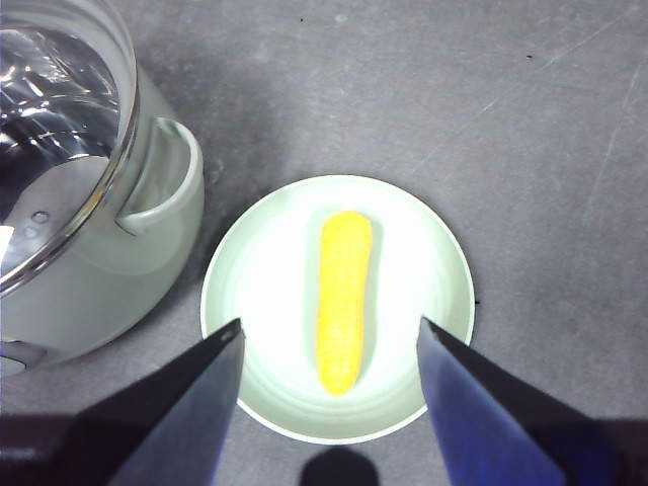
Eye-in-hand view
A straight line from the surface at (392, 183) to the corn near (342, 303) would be 0.13 meters long.
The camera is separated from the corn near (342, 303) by 0.32 meters.
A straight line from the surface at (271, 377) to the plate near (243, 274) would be 0.08 meters long.
